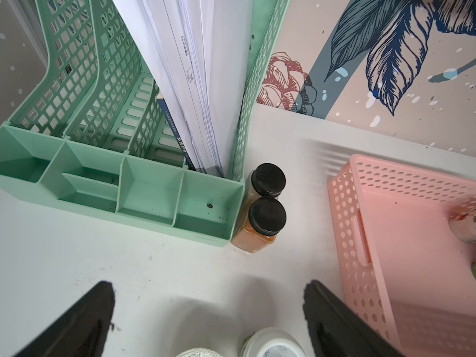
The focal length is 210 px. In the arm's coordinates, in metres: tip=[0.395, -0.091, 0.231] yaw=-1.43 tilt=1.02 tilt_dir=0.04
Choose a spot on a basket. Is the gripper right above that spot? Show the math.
Basket: pixel (83, 153)
Where the gripper would land: (184, 298)
Error right in the picture ~ -0.154 m
Error up in the picture ~ 0.162 m
Picture right, in the arm's axes = (cos(yaw), sin(yaw)) = (cos(-1.43), sin(-1.43)) = (0.140, -0.990)
Picture up, in the arm's axes = (-sin(yaw), cos(yaw)) = (0.990, 0.140)
Move = error right * picture right + error up * picture up = -0.154 * (0.140, -0.990) + 0.162 * (0.990, 0.140) = (0.139, 0.175) m
New position = tip + move = (0.395, -0.091) + (0.139, 0.175) = (0.534, 0.084) m
Distance to move = sqrt(0.139**2 + 0.175**2) = 0.223 m
Lined up (within 0.02 m)? 0.223 >= 0.02, so no
